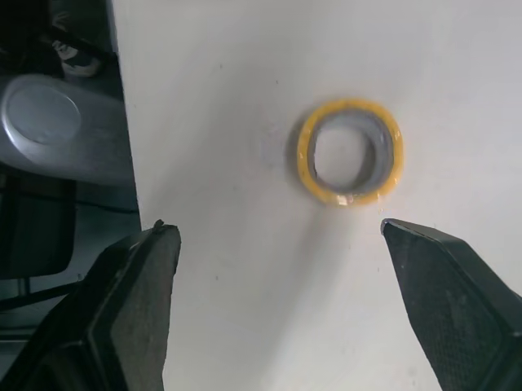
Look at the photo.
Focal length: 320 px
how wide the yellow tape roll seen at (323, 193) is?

~0.047 m

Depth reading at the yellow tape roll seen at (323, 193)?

~0.144 m

